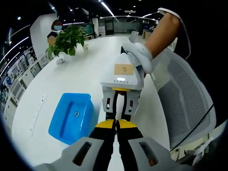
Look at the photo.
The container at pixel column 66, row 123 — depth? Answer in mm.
The depth is 200 millimeters.

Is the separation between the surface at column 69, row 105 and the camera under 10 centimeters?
Nope

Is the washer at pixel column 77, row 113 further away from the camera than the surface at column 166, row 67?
Nope

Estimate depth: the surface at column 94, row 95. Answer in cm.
Roughly 29 centimeters from the viewpoint.

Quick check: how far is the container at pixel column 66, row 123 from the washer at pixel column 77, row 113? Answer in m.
0.06 meters

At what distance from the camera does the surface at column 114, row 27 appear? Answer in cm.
It's about 487 centimeters away.

